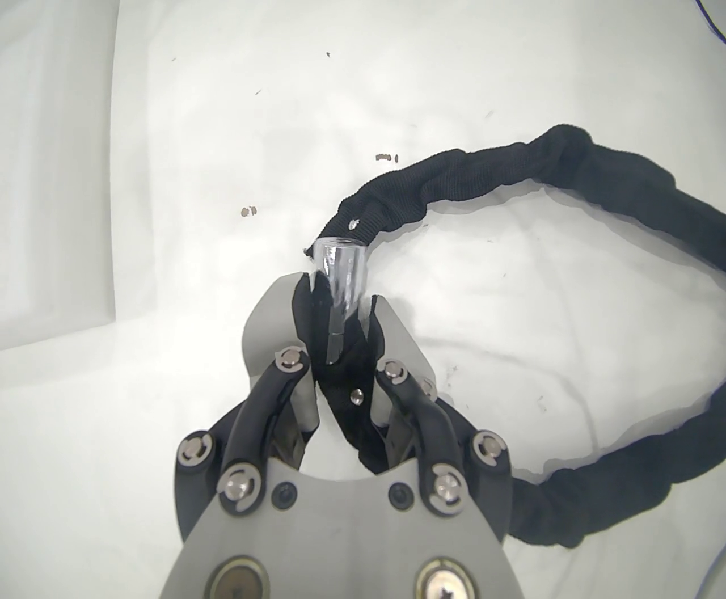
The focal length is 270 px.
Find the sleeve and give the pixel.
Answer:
(595,169)

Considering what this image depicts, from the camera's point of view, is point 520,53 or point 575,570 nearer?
point 575,570

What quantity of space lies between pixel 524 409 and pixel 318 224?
0.13 meters

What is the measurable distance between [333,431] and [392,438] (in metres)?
0.05

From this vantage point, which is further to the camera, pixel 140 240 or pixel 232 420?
pixel 140 240

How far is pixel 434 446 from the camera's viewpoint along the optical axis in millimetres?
67

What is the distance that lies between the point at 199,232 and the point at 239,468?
0.13 metres

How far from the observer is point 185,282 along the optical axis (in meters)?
0.15

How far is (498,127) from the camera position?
13.1 cm

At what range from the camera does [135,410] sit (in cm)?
14.7

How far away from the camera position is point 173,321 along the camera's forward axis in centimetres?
15.0

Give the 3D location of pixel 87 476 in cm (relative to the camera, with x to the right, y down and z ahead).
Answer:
(-15.5, 10.2, 14.7)

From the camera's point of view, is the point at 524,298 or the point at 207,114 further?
the point at 207,114

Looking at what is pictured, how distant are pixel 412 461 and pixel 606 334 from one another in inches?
4.52

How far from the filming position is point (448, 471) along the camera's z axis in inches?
2.42

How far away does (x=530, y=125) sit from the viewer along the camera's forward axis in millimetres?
129

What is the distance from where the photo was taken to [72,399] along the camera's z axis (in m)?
0.15

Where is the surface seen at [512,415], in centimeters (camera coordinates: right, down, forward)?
(7.3, 5.0, 11.8)
